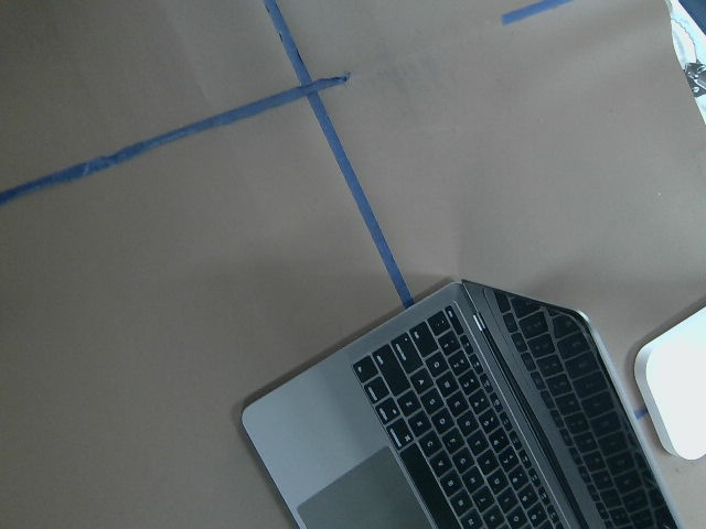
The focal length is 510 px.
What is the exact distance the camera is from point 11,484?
0.338 metres

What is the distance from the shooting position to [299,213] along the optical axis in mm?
410

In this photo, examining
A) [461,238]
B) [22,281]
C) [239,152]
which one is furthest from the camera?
[461,238]

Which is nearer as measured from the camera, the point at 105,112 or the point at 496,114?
the point at 105,112

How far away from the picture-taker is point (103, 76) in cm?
37.4

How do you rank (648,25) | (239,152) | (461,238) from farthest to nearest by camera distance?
(648,25) > (461,238) > (239,152)

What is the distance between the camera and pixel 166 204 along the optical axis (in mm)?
380

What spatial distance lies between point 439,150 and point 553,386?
0.714 feet

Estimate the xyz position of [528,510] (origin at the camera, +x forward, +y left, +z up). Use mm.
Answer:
(445, -152, -211)

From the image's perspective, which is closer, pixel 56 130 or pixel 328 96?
pixel 56 130

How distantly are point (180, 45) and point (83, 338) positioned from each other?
230mm

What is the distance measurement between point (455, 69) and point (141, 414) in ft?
1.264

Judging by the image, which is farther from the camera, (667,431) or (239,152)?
(667,431)

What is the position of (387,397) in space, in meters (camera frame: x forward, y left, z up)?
(0.416, -0.028, -0.105)

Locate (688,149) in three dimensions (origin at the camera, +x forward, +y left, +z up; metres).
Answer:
(0.539, -0.354, 0.125)

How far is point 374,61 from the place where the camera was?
0.440 meters

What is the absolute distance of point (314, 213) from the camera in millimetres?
414

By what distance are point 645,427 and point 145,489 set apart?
45.3 cm

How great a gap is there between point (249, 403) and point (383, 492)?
0.129 metres

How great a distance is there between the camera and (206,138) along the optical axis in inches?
15.48

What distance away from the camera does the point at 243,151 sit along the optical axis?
0.401 m

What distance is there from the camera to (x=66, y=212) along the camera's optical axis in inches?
14.20

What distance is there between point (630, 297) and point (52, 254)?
19.81 inches
